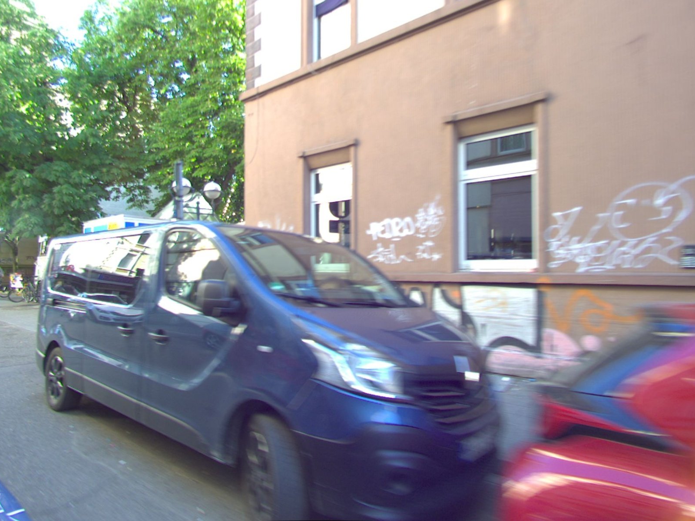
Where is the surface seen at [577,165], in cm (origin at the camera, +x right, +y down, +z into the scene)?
(274, -110, 534)

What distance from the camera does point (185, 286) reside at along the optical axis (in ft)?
11.8

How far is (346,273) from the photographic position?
3427 mm

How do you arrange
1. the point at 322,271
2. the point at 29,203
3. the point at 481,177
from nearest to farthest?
the point at 322,271 < the point at 481,177 < the point at 29,203

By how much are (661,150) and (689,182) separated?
420 millimetres

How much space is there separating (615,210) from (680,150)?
82 centimetres

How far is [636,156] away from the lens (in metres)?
5.02

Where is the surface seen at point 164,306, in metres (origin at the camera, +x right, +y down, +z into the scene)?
(-2.25, 0.55, 5.20)

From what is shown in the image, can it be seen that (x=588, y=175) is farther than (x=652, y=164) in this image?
Yes

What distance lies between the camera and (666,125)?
4.83 metres

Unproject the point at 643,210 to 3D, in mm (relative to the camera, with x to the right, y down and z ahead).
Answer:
(3238, -530, 4933)

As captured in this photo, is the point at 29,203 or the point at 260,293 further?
the point at 29,203

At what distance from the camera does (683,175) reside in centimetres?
471

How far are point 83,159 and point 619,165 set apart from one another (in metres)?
17.8

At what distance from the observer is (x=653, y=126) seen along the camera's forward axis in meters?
4.92

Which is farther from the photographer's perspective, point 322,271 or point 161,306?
point 161,306

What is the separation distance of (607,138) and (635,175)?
52cm

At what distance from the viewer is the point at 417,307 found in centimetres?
375

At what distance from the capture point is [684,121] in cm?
473

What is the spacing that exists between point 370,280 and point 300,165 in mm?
5012

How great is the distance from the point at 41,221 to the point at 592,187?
16.6 meters

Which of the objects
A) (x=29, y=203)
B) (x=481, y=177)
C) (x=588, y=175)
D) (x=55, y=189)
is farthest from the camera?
(x=55, y=189)

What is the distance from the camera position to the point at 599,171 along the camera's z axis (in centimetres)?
524
